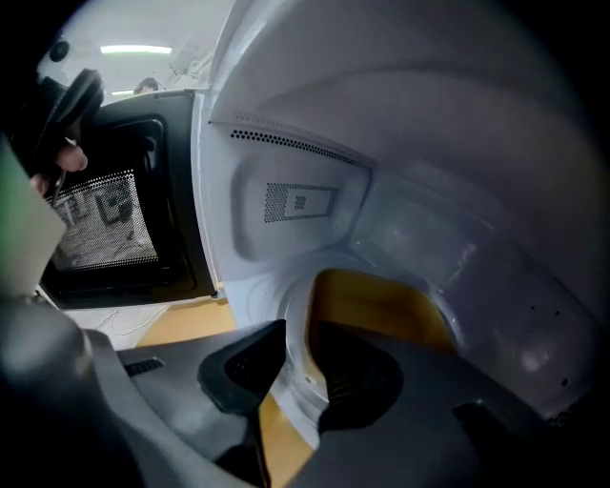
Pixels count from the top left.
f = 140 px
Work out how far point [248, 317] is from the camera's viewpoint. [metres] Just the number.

0.147

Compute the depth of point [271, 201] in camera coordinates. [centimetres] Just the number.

18.1

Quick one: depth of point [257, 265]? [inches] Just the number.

7.7

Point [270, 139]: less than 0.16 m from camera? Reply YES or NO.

YES

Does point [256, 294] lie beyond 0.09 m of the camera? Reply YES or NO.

YES

